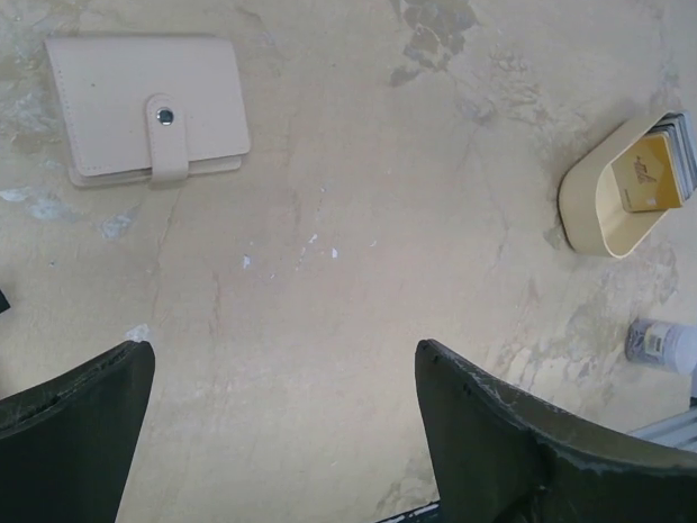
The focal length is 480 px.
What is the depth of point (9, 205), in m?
0.26
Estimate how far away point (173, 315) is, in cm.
30.8
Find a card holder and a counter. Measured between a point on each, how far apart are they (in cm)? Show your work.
Card holder: at (143, 107), depth ≈ 27.0 cm
Counter: at (329, 287), depth ≈ 36.4 cm
Offset in the image plane ≈ 15.1 cm
Depth offset = 36.4 - 27.0 = 9.4 cm
Total distance = √(offset in the image plane² + depth offset²) = √(15.1² + 9.4²) = 17.8 cm
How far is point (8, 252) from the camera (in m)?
0.26
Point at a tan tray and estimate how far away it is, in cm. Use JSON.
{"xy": [582, 209], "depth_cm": 46.8}
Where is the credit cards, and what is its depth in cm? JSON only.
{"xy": [660, 168], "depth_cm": 49.5}
